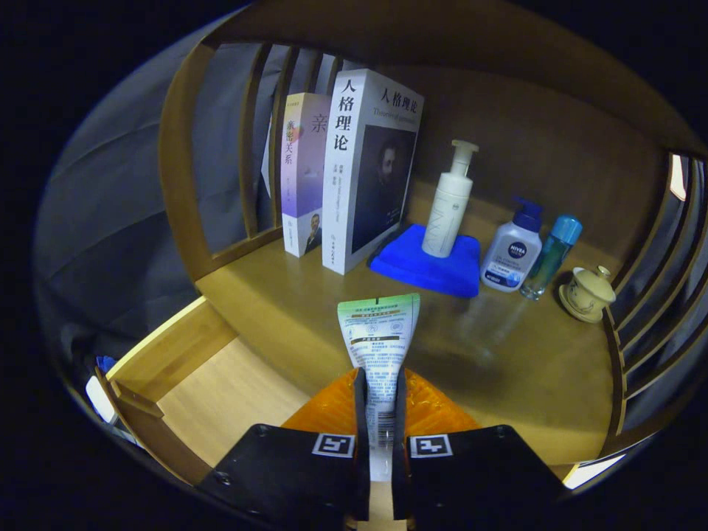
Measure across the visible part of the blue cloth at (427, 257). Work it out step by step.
Physical size ≈ 12.6 cm
Endpoints: (383, 248), (478, 269)
Size in the image = √((478 - 383)² + (269 - 248)²) = 97 px
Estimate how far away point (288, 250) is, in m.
0.306
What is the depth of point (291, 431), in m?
0.066
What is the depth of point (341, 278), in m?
0.281
